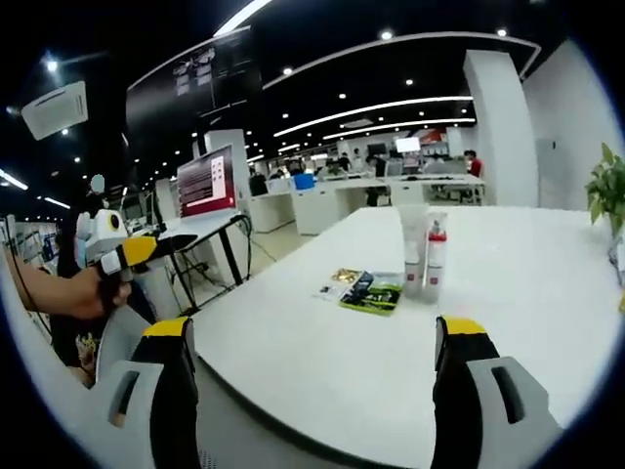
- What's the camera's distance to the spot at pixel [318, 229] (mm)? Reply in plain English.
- The range from the camera to the spot at pixel [318, 229] is 3233mm.
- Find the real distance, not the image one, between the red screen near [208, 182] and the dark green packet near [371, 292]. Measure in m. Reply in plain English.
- The distance of the red screen near [208, 182] from the dark green packet near [371, 292] is about 0.646m.
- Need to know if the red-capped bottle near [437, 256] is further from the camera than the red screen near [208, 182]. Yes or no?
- No
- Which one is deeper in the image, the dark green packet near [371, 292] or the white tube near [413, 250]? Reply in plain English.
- Of the white tube near [413, 250] and the dark green packet near [371, 292], the more distant from the viewpoint is the dark green packet.
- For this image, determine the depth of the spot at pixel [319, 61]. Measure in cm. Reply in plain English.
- The range from the camera to the spot at pixel [319, 61] is 227.7cm.
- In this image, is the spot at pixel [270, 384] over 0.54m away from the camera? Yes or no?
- No
